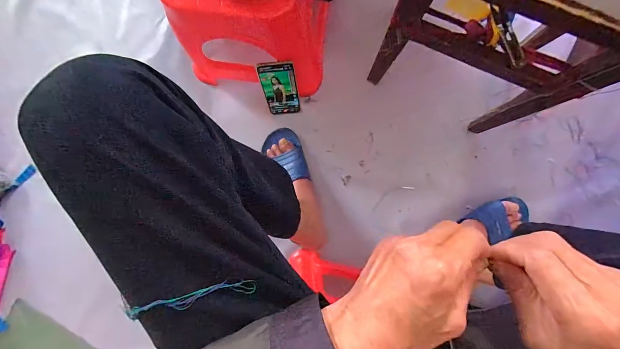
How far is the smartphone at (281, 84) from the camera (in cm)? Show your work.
Edge pixels: (273, 61), (283, 114)
Actual size parallel to the image plane ≈ 11.6 cm
Apparent size = √((283 - 273)² + (114 - 61)²) = 54 px
Focal length ≈ 300 px
Distance = focal length × actual size / apparent size = 300 × 11.6 / 54 = 64.4 cm
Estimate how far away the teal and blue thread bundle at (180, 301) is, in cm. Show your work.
Edge pixels: (124, 309), (256, 289)
Actual size parallel to the image plane ≈ 12.1 cm
Apparent size = √((256 - 124)² + (309 - 289)²) = 134 px
Distance = focal length × actual size / apparent size = 300 × 12.1 / 134 = 27.1 cm
